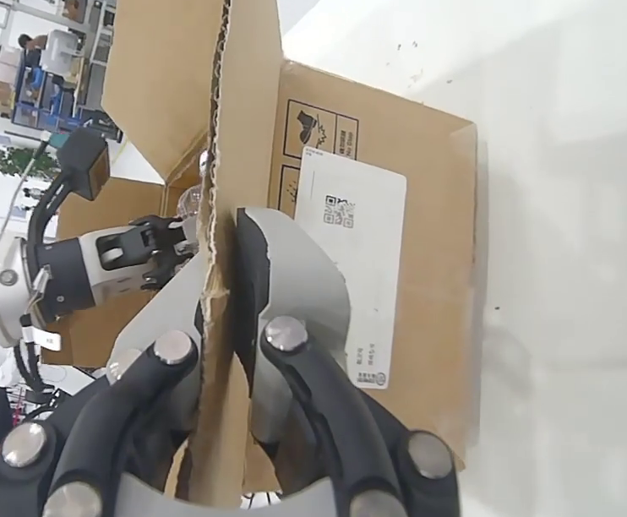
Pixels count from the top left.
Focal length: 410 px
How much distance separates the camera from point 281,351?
I'd estimate 8.4 cm.

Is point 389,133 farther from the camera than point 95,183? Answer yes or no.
No

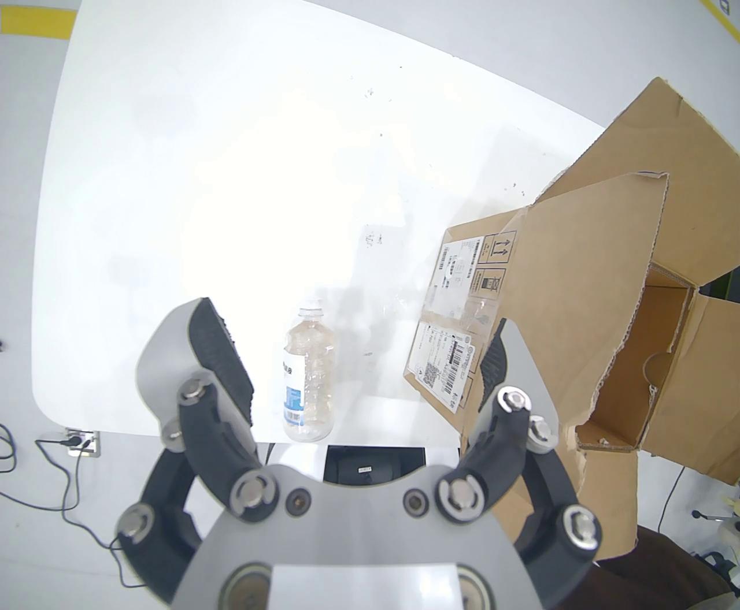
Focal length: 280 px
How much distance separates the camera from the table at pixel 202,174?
I'd estimate 33.4 cm.

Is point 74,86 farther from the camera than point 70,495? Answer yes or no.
No

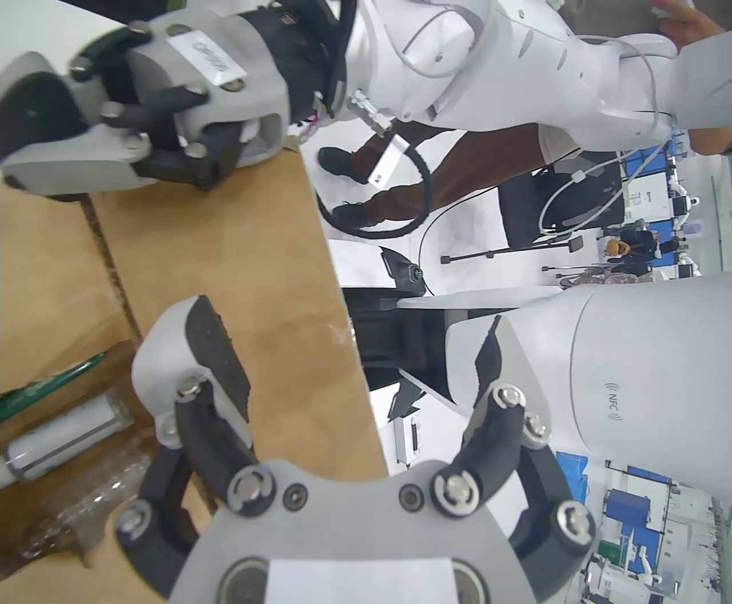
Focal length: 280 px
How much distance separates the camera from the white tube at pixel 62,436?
I'd estimate 20.9 cm.

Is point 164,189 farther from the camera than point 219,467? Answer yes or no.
Yes

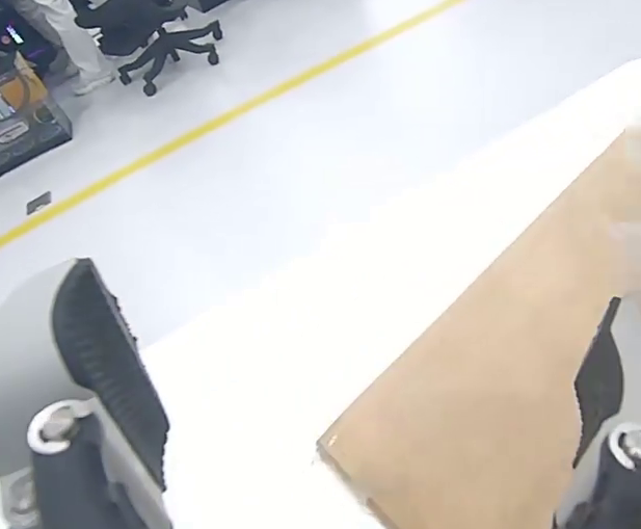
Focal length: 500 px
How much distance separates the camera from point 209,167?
I'd estimate 200.9 cm.

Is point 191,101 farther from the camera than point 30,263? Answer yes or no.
Yes

